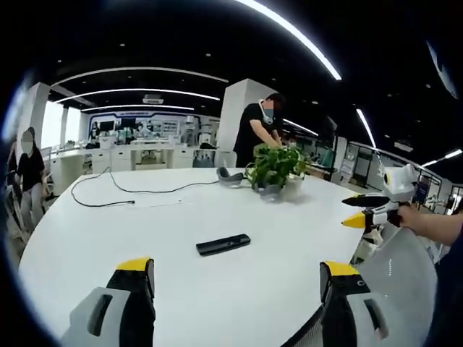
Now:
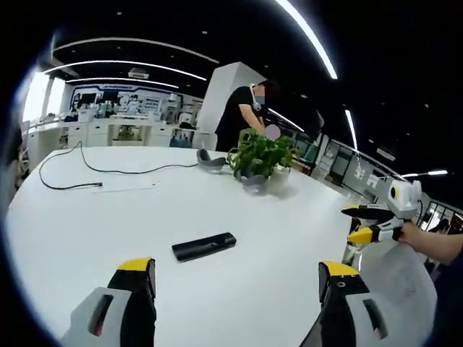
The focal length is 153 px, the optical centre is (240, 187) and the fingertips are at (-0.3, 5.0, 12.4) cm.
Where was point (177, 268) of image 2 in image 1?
[198, 263]
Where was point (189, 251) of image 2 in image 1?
[210, 249]
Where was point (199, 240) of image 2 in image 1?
[219, 240]
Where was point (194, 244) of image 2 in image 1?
[214, 243]
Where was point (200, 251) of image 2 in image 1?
[219, 248]
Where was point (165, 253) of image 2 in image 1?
[189, 251]
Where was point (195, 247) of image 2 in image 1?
[215, 246]
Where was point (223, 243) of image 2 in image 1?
[239, 242]
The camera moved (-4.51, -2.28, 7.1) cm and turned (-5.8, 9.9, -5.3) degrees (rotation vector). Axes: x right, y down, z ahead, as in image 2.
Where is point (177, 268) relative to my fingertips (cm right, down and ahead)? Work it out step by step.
In image 1: (198, 263)
Lens distortion: too large to triangulate
Depth by eye ≈ 23.8 cm
Right of the camera ≈ -11.6 cm
Down from the camera ≈ 15.0 cm
Offset = (right, down, depth) - fingertips = (-11.6, 15.0, 23.8) - (-0.3, 5.0, 12.4) = (-11.3, 10.0, 11.4) cm
Would the fingertips close on that exact spot? no
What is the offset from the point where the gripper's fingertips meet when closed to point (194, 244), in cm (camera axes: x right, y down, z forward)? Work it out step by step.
In image 1: (214, 243)
Lens distortion: small
With the camera's turn undone = (214, 243) rotated by (5.8, -9.9, 5.3) degrees = (182, 224)
Parallax in y = 224 - 244 = -20 px
Pixels from centre = 224 - 187 = 37 px
Depth = (focal length * move down - pixels from centre * move ahead) / parallax = (153 * (-2.28) - 37 * 7.1) / (-20) = (-348.84 - 262.7) / (-20) = -611.54 / (-20) = 30.6 cm
Right of the camera ≈ -9.8 cm
Down from the camera ≈ 12.4 cm
Offset = (right, down, depth) - fingertips = (-9.8, 12.4, 30.6) - (-0.3, 5.0, 12.4) = (-9.5, 7.4, 18.2) cm
Would the fingertips close on that exact spot? no
